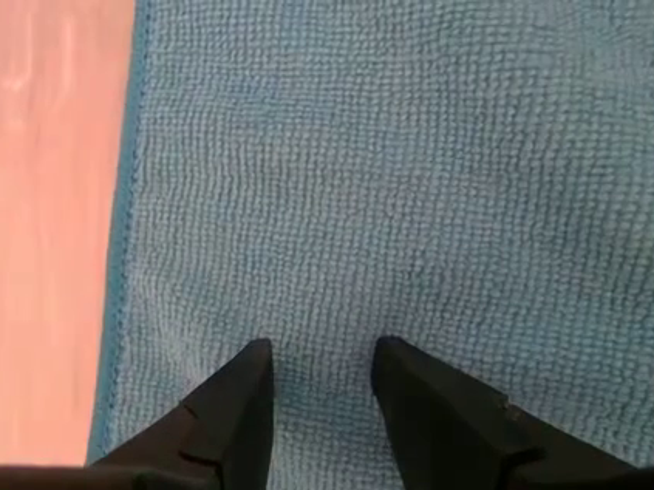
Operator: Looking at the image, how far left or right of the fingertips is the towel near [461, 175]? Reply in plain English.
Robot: My estimate is 28mm right.
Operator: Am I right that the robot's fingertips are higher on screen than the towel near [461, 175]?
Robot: No.
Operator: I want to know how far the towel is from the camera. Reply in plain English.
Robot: 108mm.
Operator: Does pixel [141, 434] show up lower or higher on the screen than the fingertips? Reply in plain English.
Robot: In the image, pixel [141, 434] appears lower than the fingertips.
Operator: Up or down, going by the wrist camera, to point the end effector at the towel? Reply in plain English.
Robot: Should be up.
